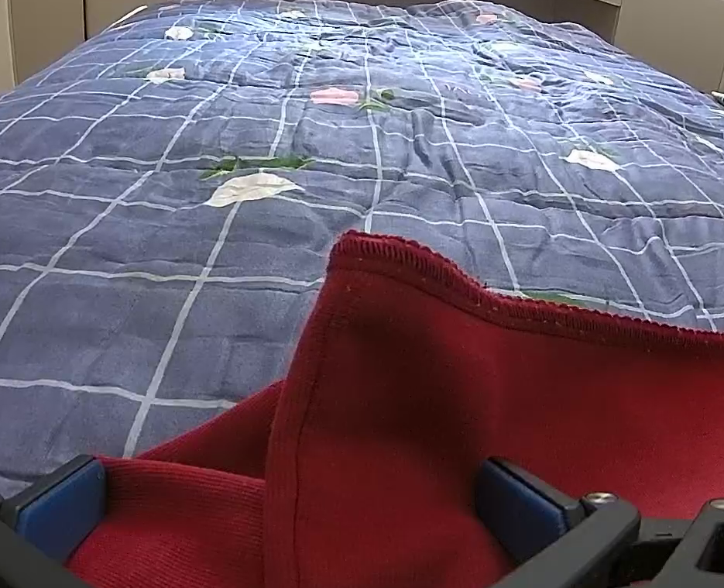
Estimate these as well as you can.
blue quilt position in the image - [129, 194]
the surface at [543, 414] camera range - 16.1 cm
